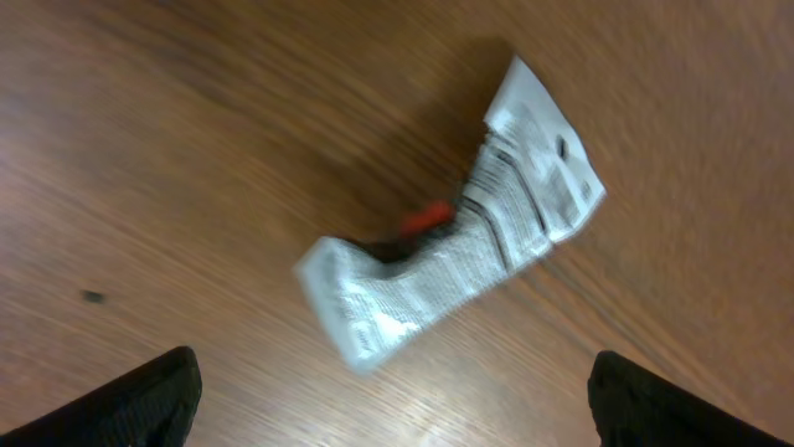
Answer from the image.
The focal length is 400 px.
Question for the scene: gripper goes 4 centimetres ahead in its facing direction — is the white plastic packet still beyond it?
yes
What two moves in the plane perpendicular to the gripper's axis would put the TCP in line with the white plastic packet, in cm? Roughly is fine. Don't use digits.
right by five centimetres / up by two centimetres
